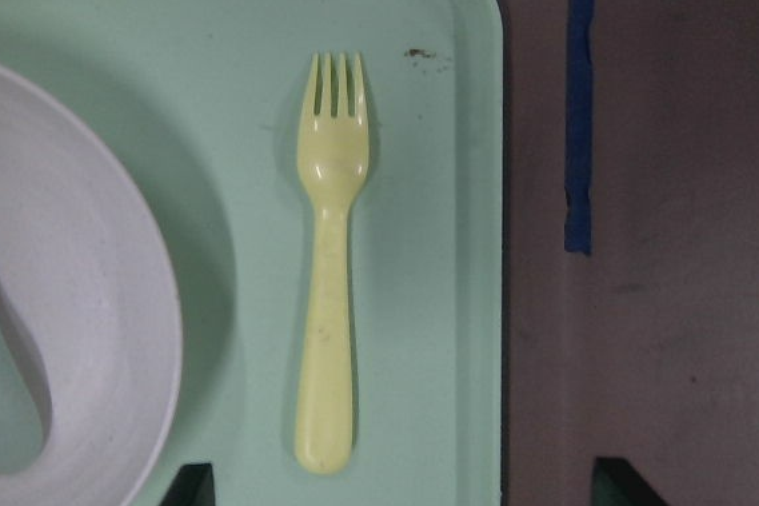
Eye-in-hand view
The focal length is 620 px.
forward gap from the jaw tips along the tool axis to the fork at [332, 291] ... 0.08 metres
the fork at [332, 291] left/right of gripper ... left
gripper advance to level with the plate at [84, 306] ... 0.07 metres
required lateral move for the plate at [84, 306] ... left
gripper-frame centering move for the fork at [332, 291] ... left: 0.02 metres and up: 0.04 metres
